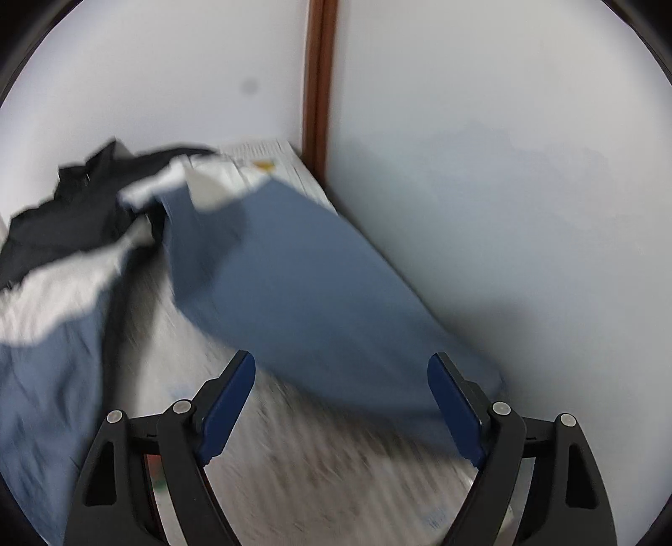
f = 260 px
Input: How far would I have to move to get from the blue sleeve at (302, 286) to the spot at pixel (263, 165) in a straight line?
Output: 26.8 cm
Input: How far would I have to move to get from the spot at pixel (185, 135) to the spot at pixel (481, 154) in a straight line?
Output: 55.2 cm
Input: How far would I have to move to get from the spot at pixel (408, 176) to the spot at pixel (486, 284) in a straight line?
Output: 16.8 cm
